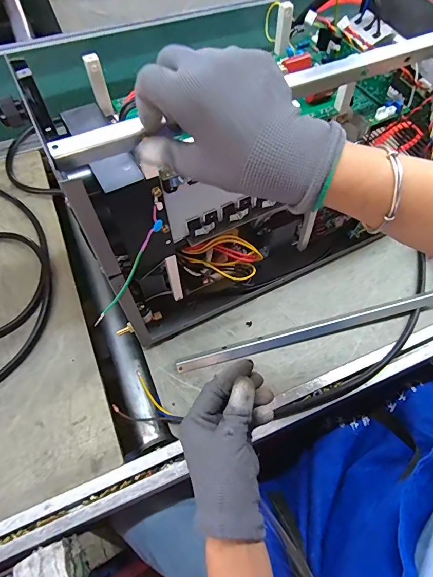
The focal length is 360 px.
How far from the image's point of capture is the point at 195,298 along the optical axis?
544 millimetres

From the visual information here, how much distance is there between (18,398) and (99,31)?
0.872 m

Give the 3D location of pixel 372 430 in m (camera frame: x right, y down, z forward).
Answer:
(0.241, 0.219, 0.540)

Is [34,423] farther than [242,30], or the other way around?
[242,30]

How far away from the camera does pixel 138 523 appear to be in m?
0.484

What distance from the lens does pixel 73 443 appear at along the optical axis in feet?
1.504

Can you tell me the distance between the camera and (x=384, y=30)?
16.77 inches

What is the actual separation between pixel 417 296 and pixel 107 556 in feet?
1.841

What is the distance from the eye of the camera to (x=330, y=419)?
1.837 feet

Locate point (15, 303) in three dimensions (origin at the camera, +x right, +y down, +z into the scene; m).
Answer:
(-0.301, 0.023, 0.560)

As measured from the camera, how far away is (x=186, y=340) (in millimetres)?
523

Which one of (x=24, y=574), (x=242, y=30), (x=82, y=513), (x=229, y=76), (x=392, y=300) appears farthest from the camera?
(x=242, y=30)

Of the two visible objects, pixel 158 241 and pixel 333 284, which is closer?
pixel 158 241

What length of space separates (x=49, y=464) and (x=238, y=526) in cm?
27.4

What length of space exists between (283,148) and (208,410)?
233 mm

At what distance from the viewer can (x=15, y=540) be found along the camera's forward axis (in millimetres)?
410

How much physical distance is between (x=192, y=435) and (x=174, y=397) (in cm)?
16.2

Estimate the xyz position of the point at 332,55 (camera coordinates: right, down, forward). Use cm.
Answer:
(13.5, -27.1, 42.2)

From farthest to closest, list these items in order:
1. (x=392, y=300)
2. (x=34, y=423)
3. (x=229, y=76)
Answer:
(x=392, y=300) > (x=34, y=423) > (x=229, y=76)

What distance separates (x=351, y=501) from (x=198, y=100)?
48.4 centimetres

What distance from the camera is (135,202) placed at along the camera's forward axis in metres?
0.345

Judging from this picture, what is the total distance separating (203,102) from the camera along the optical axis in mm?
218

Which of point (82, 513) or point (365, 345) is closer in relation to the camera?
point (82, 513)
